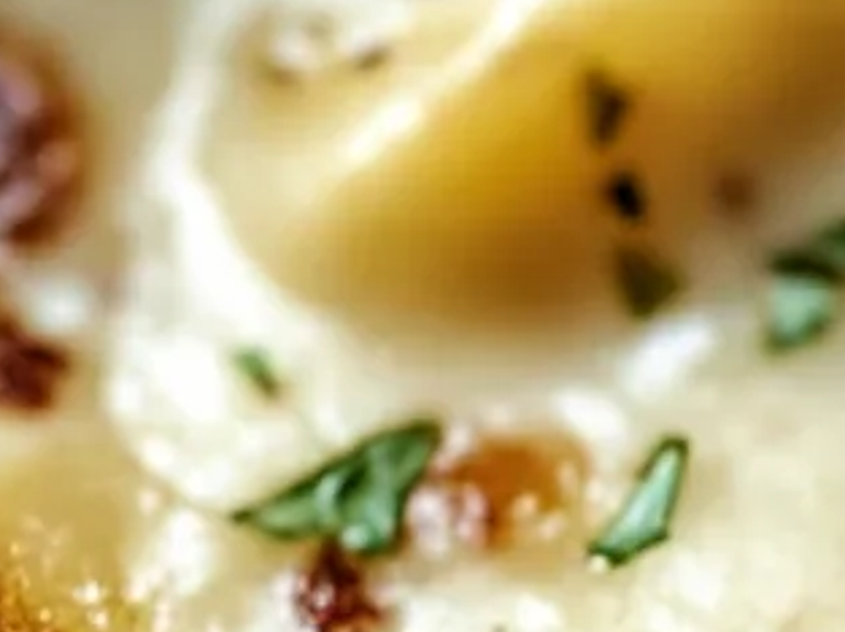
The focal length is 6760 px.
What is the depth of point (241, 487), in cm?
36.7
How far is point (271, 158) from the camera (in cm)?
38.3
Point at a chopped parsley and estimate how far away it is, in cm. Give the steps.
Location: (352, 495)
Edges: (268, 538), (441, 436)
Apparent span = sqrt((441 - 268)^2 + (538 - 436)^2) = 201 px
Actual span: about 1.1 cm
Distance = focal length * actual span / apparent span = 6760 * 1.1 / 201 = 37.0 cm
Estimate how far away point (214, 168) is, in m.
0.385
